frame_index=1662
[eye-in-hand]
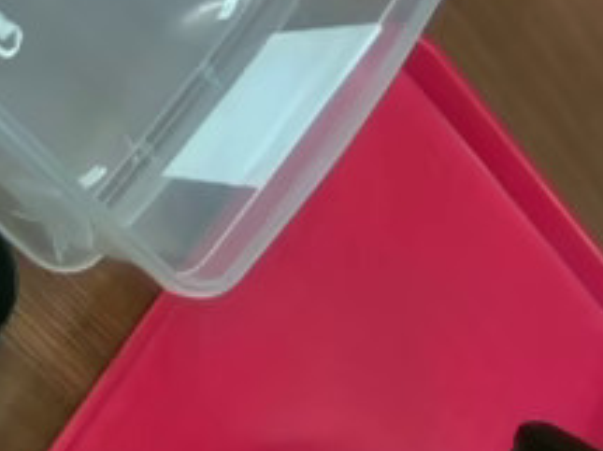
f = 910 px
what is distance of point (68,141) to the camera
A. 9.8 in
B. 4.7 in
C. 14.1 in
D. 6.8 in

C

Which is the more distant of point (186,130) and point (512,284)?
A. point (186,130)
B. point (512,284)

B

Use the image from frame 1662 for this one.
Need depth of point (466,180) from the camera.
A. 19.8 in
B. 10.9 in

A

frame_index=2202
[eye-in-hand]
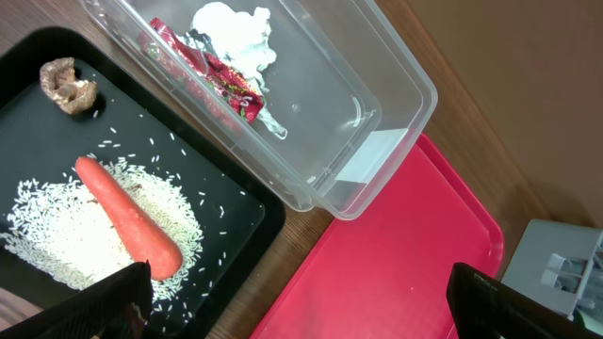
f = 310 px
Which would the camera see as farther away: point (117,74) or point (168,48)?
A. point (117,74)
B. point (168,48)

A

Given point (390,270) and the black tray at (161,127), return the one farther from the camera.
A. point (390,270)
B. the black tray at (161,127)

A

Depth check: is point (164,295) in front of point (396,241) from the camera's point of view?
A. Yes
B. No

A

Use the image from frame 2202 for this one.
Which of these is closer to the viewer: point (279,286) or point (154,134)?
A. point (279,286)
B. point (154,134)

B

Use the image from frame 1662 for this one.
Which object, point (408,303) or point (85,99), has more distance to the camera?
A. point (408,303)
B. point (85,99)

A

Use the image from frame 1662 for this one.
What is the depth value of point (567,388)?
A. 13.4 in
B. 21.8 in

B

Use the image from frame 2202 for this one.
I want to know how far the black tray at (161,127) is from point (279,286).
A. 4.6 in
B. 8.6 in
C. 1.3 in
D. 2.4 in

B

